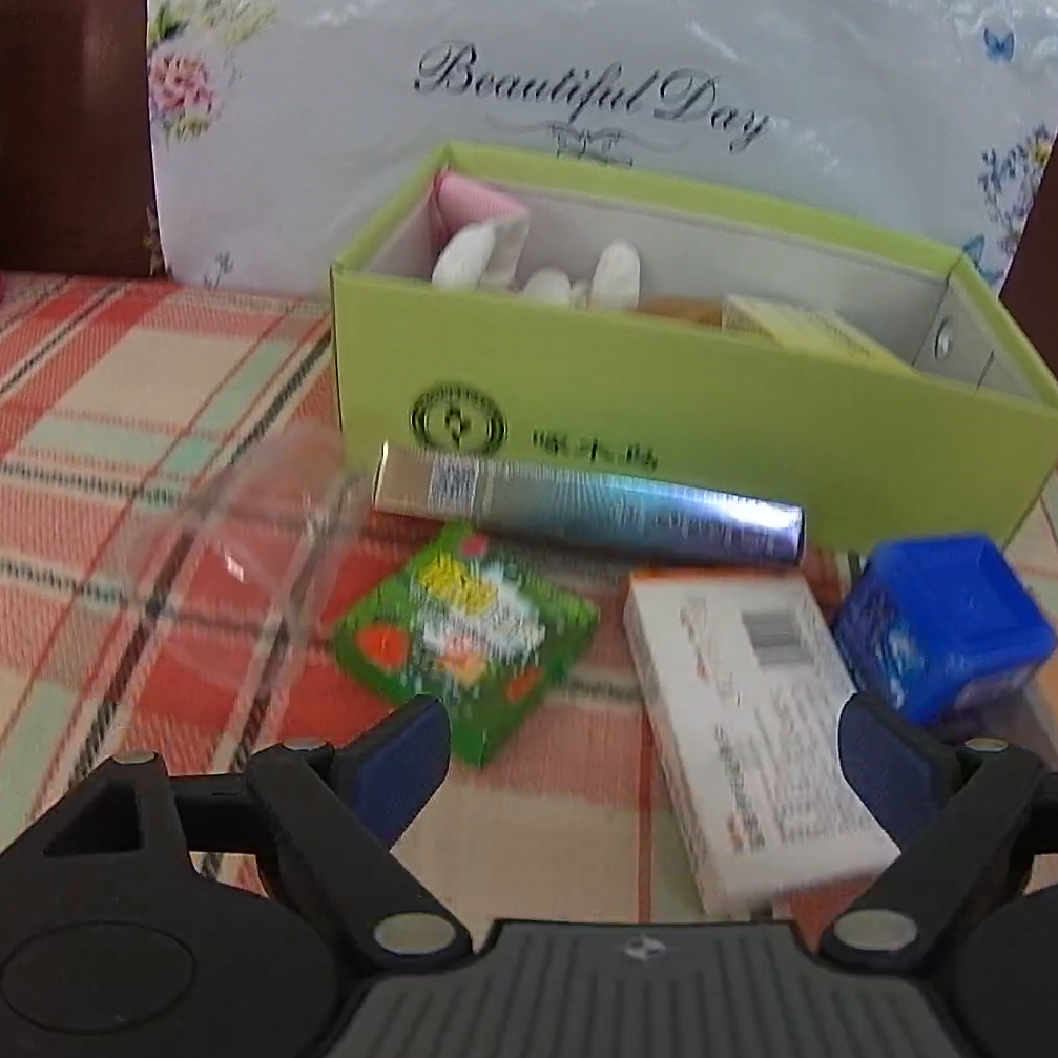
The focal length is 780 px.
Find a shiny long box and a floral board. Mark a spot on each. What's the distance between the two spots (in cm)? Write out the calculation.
Shiny long box: pixel (592, 504), depth ≈ 25.0 cm
Floral board: pixel (613, 58), depth ≈ 31.8 cm
Gap across the image ≈ 20.8 cm
Depth gap = 31.8 - 25.0 = 6.8 cm
Distance = √(gap across the image² + depth gap²) = √(20.8² + 6.8²) = 21.9 cm
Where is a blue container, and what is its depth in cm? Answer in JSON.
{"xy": [944, 625], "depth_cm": 21.6}
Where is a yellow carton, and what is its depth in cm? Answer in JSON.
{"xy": [807, 326], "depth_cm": 36.1}
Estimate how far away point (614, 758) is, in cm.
22.5
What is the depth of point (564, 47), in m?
0.313
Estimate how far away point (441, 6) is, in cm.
29.7
